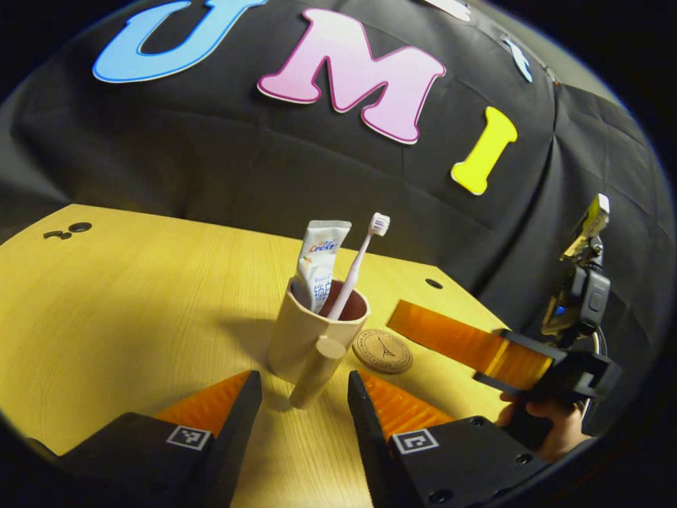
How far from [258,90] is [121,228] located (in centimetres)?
38.9

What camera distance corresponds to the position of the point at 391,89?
380 mm

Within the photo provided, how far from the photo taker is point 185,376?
6.39 inches

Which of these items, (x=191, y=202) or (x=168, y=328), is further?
(x=191, y=202)

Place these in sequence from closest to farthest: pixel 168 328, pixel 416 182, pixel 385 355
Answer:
1. pixel 168 328
2. pixel 385 355
3. pixel 416 182

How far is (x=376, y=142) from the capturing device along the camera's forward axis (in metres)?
0.46

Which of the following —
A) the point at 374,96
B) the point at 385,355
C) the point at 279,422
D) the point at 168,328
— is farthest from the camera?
the point at 374,96

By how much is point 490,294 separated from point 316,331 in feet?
2.94

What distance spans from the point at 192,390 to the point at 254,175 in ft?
1.40

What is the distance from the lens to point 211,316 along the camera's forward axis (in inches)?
9.86

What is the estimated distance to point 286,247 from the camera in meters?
0.52

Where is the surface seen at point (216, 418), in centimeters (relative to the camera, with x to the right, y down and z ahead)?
(-5.0, 8.0, 7.3)

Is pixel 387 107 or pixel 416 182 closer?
pixel 387 107

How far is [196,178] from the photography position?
1.343 feet

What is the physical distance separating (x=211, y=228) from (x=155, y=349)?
1.221ft

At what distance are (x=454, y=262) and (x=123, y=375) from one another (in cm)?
87.8

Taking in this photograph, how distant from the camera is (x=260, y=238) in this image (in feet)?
1.70

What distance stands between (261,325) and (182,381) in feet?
0.41

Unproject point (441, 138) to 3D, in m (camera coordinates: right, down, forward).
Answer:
(0.247, -0.306, 0.483)

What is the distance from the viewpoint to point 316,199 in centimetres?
51.8

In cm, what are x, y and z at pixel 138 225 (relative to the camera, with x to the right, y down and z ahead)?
(-39.3, -7.1, 37.0)

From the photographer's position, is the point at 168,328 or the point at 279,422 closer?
the point at 279,422

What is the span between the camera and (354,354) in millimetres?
274
